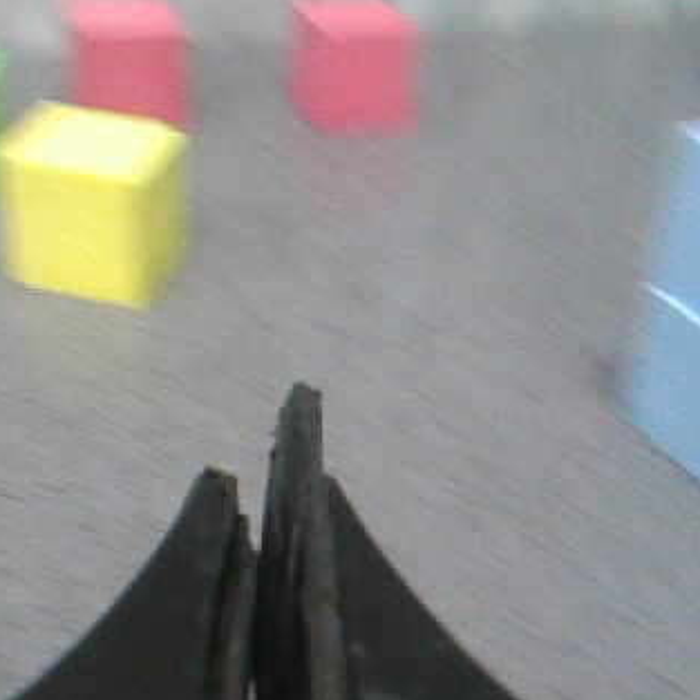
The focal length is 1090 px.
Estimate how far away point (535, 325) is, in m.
0.50
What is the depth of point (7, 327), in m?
0.47
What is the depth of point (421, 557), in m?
0.37
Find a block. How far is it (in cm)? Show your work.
Pixel: (88, 180)
Endpoints: (72, 293), (103, 112)
Size in pixels = √((103 - 72)² + (293 - 112)²) = 184 px
Real size ≈ 8.4 cm
Depth = focal length × real size / size in pixels = 1090 × 8.4 / 184 = 49.8 cm
